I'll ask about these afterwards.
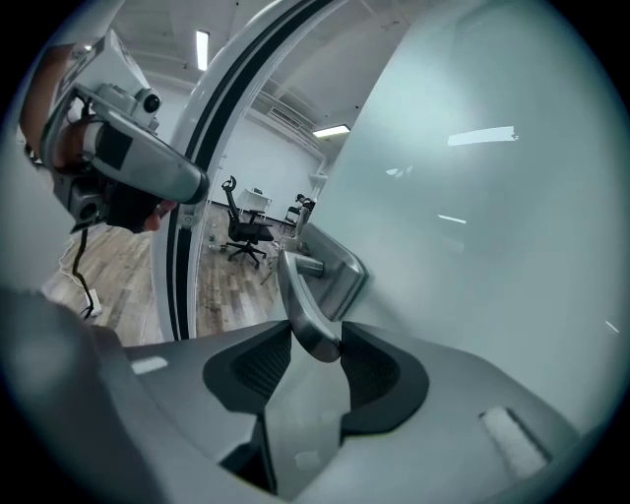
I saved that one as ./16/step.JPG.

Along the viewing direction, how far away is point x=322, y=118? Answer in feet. 10.0 ft.
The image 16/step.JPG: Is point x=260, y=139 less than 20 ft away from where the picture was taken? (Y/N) Y.
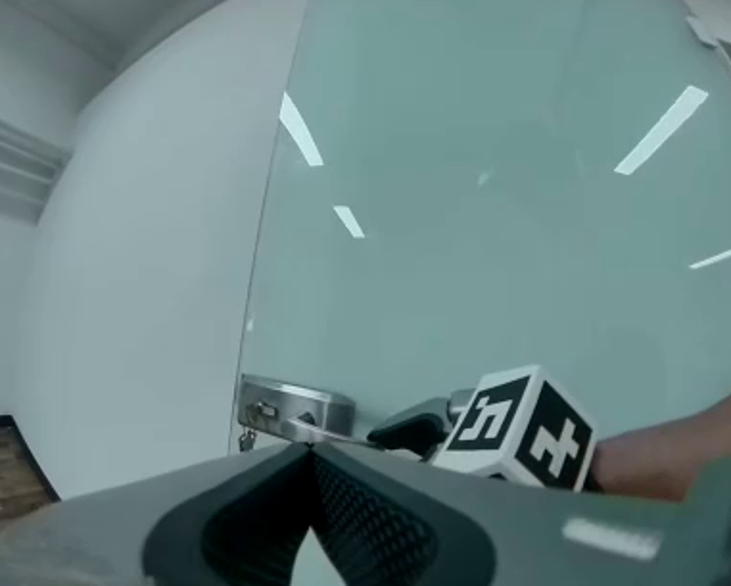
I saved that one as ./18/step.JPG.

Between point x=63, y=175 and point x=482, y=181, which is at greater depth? Point x=63, y=175.
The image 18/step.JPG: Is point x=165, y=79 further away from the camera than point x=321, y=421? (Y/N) Y.
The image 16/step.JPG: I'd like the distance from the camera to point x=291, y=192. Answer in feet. 14.8 ft.
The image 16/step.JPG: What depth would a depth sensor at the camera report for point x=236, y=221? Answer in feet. 6.0 ft.
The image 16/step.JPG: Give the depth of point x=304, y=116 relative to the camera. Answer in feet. 10.3 ft.
